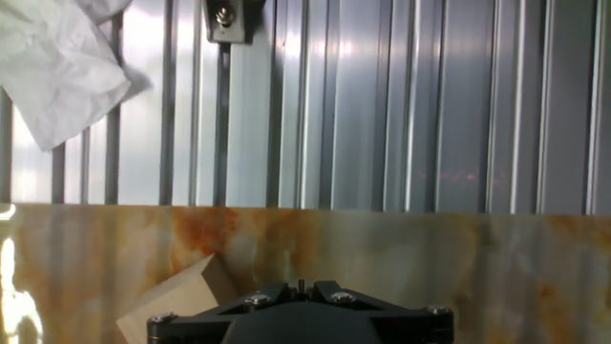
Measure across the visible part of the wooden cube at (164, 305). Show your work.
Actual size ≈ 7.7 cm
Edge pixels: (120, 328), (227, 274)
Size in pixels = √((227 − 120)² + (328 − 274)²) = 120 px
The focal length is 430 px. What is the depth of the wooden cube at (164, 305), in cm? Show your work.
Distance from the camera = focal length × actual size ÷ size in pixels = 430 × 7.7 ÷ 120 = 27.6 cm
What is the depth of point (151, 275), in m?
0.32
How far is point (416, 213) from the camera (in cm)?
32.6
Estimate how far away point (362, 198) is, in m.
0.33
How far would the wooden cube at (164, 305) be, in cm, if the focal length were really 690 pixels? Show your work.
Distance from the camera = focal length × actual size ÷ size in pixels = 690 × 7.7 ÷ 120 = 44.3 cm
